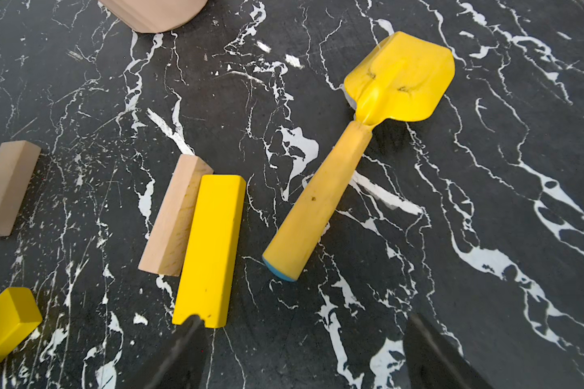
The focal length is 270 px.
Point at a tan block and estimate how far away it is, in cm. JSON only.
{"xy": [162, 260], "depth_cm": 17.0}
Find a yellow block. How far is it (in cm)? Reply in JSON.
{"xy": [210, 255], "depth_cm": 17.5}
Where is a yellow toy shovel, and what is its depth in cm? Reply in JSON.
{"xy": [396, 85], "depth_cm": 18.1}
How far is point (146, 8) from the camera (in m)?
0.25
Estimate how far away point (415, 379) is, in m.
0.09
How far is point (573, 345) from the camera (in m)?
0.14
